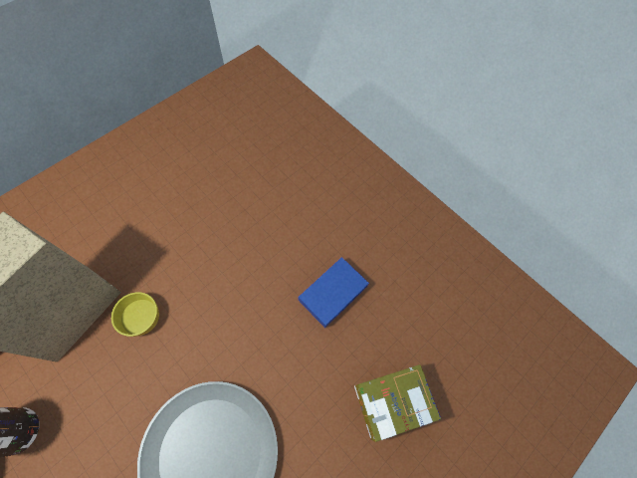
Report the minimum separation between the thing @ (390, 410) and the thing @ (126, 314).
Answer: Approximately 28.0cm
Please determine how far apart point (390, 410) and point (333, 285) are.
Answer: Approximately 17.7cm
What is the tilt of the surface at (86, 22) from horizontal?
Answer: Approximately 90 degrees
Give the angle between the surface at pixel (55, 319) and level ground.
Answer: Approximately 90 degrees
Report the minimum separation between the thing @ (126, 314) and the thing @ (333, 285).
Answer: Approximately 19.2cm
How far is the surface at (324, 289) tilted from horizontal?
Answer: Approximately 0 degrees
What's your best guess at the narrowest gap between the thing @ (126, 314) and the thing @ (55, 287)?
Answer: Approximately 1.9cm
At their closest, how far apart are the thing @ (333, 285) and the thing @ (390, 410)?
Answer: Approximately 8.5cm
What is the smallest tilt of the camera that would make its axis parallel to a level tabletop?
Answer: Approximately 66 degrees
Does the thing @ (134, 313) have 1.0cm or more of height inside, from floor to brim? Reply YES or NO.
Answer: YES
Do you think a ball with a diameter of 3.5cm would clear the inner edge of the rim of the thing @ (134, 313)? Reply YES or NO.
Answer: YES
